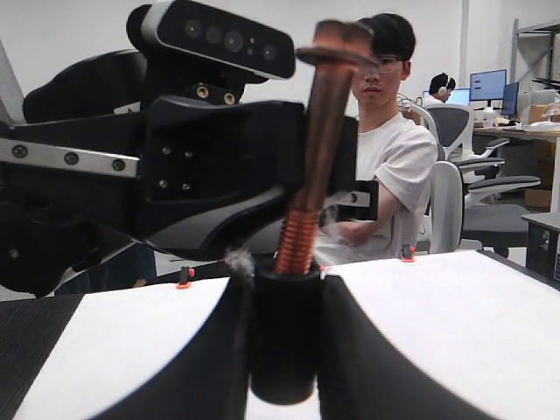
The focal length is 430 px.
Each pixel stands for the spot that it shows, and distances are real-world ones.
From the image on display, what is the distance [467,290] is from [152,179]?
0.514 metres

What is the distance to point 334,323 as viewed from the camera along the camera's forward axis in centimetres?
8.9

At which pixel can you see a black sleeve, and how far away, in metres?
[282, 342], 0.099 metres

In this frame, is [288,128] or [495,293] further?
[495,293]

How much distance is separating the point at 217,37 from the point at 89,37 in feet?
11.880

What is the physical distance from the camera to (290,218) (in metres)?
0.105

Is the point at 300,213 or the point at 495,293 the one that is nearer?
the point at 300,213

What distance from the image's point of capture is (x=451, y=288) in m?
0.560

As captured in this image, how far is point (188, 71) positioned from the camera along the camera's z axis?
20.6 centimetres

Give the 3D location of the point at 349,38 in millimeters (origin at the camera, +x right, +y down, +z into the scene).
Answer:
(14, -33, 93)

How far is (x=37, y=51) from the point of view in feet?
10.714

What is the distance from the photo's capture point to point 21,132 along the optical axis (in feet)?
0.468

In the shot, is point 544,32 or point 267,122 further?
point 544,32

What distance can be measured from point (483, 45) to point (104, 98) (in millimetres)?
4898

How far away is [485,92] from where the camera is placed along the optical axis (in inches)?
166.60

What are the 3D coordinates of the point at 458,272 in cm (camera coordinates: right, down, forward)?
(25.1, 11.9, 61.3)

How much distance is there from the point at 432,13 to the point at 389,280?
14.006 feet

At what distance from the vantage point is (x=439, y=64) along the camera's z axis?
4.339 m
